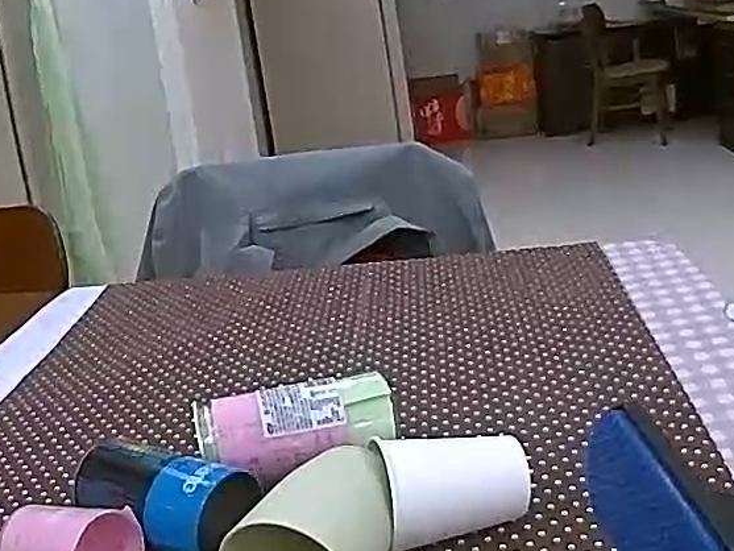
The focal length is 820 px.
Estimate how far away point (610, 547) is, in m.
0.403
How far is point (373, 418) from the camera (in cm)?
51.2
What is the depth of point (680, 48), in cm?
440.7
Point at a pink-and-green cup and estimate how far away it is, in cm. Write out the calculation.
Pixel: (299, 422)
Opposite edges: (200, 449), (392, 410)
Size in pixels = √((392 - 200)² + (449 - 410)²) = 196 px
Physical size ≈ 12.7 cm
Distance = focal length · physical size / size in pixels = 820 · 12.7 / 196 = 53.1 cm
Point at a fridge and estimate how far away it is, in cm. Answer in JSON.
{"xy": [319, 7], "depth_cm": 410.5}
